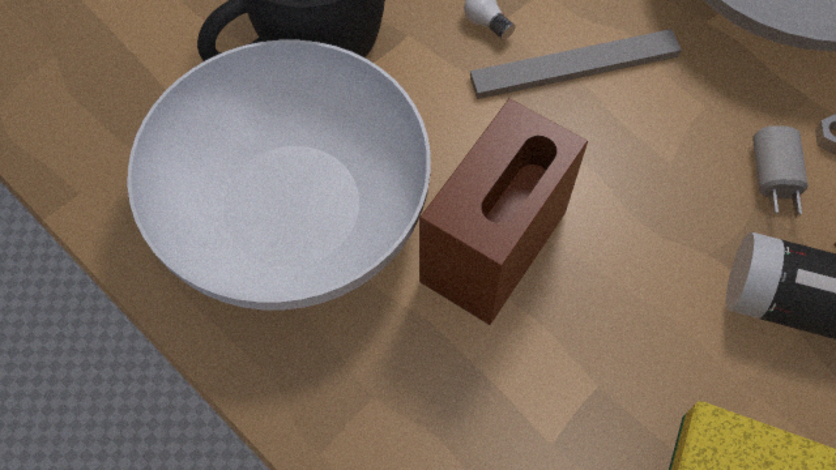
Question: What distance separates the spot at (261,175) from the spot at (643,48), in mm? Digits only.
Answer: 241

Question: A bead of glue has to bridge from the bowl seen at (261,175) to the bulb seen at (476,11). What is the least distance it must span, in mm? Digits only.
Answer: 90

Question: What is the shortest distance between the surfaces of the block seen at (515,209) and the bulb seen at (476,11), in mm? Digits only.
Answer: 90

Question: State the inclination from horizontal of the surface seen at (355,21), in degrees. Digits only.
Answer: 88

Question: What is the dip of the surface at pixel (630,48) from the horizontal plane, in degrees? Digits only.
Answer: 0

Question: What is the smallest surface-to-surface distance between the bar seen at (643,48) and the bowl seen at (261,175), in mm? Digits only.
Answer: 60

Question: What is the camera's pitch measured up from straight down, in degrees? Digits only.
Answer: 26

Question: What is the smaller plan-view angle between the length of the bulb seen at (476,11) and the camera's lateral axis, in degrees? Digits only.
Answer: 49

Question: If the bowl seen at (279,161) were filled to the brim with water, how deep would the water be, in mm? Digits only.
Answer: 47

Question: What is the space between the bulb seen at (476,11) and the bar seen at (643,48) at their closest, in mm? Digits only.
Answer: 17

